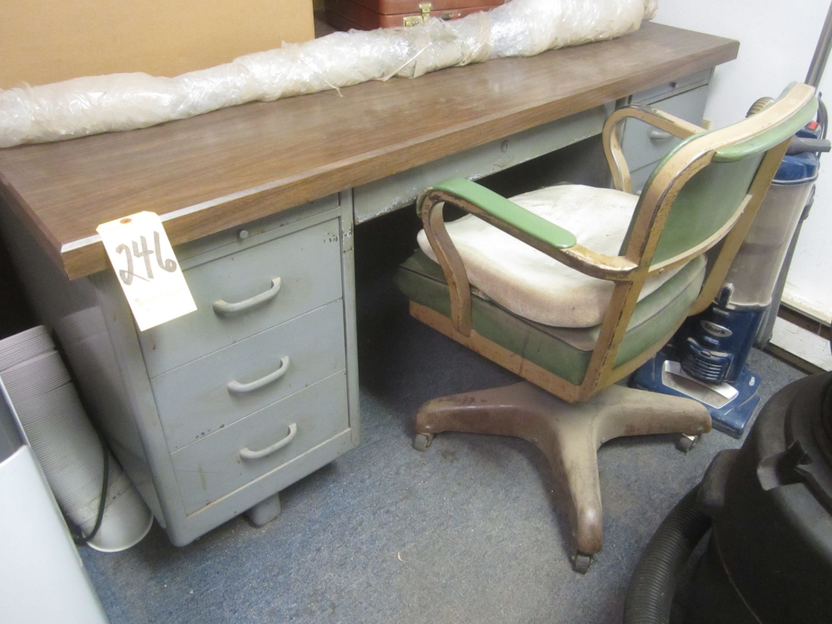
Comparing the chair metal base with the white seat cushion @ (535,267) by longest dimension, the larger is the chair metal base.
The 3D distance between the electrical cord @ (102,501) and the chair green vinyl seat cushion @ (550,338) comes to 0.8 m.
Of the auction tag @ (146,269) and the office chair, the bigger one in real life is the office chair.
